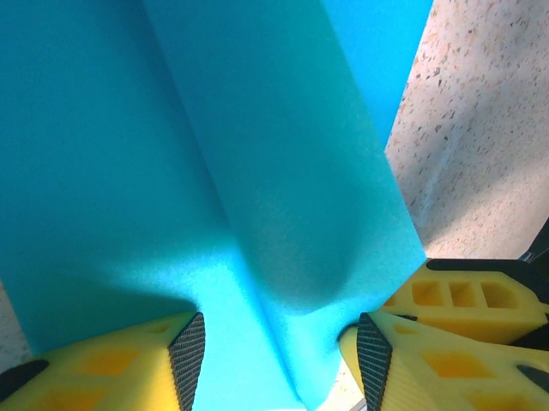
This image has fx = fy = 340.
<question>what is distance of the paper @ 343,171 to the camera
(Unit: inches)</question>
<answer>3.5</answer>
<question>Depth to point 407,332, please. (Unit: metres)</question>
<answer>0.075</answer>
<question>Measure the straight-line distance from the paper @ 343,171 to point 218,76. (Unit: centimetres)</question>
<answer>4.3</answer>
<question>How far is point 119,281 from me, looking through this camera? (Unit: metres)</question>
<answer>0.069</answer>
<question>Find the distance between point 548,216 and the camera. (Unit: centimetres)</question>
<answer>49.3</answer>
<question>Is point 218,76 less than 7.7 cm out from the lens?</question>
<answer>Yep</answer>
